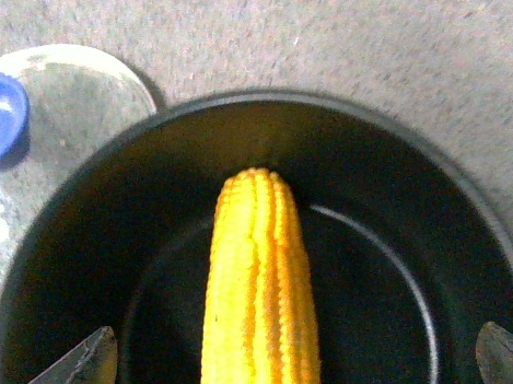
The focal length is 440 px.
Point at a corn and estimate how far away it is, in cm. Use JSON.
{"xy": [259, 334], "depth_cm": 16.1}
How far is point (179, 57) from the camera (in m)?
0.273
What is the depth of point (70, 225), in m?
0.168
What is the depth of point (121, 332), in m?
0.214
